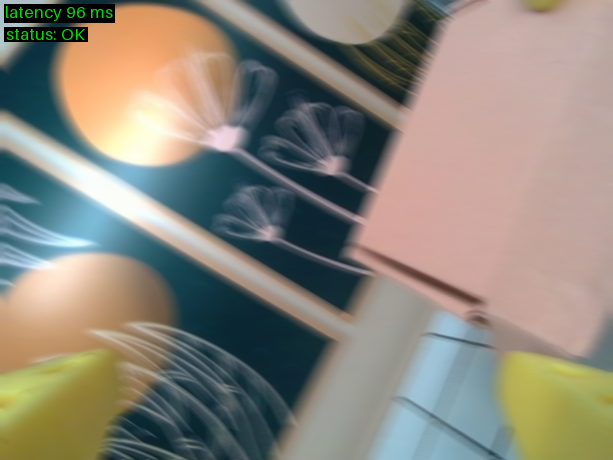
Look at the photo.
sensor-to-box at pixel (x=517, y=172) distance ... 15.1 centimetres
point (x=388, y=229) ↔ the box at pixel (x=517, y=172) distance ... 6.9 centimetres
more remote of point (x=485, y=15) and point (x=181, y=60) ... point (x=181, y=60)
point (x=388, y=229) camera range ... 20.1 centimetres
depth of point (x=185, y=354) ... 52.6 centimetres
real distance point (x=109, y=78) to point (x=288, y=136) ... 28.2 centimetres
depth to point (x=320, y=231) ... 58.7 centimetres
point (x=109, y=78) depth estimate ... 56.4 centimetres
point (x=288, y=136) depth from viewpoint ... 60.0 centimetres
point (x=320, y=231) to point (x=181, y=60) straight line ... 34.3 centimetres
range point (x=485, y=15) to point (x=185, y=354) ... 50.8 centimetres
